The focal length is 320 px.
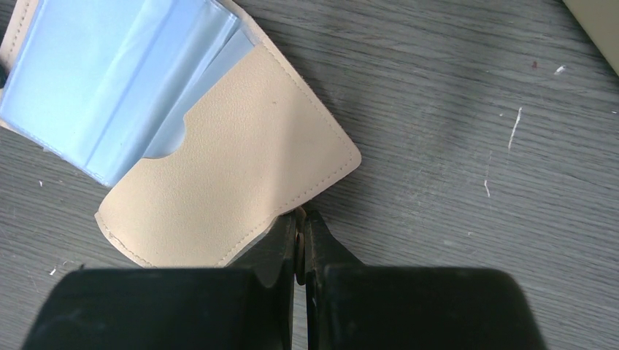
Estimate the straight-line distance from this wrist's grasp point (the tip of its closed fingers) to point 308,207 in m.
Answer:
0.006

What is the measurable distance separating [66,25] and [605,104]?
8.50 inches

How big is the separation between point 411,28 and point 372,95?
2.8 cm

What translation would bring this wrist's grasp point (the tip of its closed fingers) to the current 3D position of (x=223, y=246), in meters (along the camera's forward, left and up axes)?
(-0.008, 0.034, -0.012)

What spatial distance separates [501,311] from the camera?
0.101ft

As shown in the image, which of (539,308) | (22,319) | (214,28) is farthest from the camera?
(22,319)

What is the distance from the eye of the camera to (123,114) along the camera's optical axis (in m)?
0.141

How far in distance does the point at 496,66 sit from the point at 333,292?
124mm

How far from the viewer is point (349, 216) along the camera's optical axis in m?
0.147

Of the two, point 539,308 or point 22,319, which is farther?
point 22,319

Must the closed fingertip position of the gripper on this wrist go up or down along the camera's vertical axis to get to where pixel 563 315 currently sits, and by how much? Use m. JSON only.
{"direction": "down", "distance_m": 0.045}

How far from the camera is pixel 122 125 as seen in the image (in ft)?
0.467

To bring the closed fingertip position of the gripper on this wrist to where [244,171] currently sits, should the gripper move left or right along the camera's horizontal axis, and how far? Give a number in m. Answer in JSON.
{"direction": "left", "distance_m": 0.023}

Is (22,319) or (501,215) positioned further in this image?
(22,319)

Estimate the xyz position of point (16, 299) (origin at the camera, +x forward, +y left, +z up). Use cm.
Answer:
(20.1, 18.6, -7.7)

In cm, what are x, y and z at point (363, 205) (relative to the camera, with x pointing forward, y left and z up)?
(14.4, -2.7, -1.2)

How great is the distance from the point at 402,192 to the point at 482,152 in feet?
0.117

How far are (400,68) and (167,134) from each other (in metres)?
0.103

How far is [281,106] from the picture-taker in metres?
0.126

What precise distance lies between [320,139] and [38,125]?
0.433 feet

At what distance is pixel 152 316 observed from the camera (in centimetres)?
3.1

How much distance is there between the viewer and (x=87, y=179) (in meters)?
0.164

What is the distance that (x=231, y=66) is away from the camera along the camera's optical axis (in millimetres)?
129

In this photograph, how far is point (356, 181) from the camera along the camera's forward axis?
0.141 metres

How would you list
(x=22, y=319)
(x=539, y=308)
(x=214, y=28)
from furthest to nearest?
(x=22, y=319) → (x=539, y=308) → (x=214, y=28)

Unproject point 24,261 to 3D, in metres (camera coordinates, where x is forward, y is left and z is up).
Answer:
(0.190, 0.171, -0.050)
